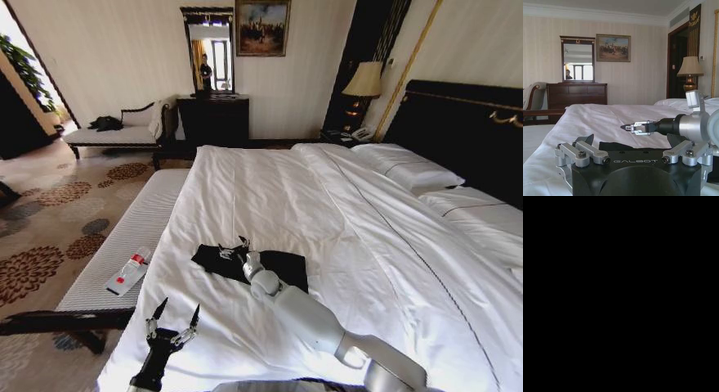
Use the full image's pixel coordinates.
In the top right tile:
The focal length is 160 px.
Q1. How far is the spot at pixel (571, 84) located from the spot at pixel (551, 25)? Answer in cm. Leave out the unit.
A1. 141

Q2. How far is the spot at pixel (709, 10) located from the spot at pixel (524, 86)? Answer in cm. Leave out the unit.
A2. 380

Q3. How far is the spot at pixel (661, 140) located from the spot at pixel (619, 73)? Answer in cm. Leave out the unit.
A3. 326

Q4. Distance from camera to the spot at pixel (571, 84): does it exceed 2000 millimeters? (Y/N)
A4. Y

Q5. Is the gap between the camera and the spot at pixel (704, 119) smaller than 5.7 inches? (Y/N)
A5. N

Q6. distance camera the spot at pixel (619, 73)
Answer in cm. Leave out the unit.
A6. 385

